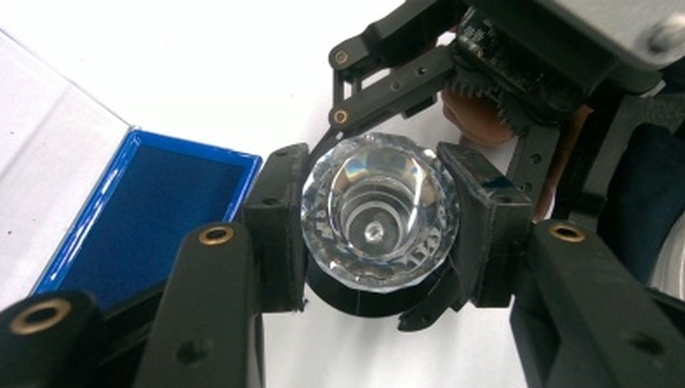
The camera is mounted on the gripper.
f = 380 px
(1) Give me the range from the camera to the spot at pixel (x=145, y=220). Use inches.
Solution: Around 8.0 inches
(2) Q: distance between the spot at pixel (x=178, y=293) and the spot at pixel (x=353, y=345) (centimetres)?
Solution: Around 14.0 centimetres
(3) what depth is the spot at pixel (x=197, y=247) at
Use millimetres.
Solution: Around 74 millimetres
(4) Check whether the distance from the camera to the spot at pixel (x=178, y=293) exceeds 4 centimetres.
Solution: Yes
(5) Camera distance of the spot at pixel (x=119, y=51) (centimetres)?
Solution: Around 27.8 centimetres
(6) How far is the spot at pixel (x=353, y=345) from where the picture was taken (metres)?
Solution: Around 0.186 metres
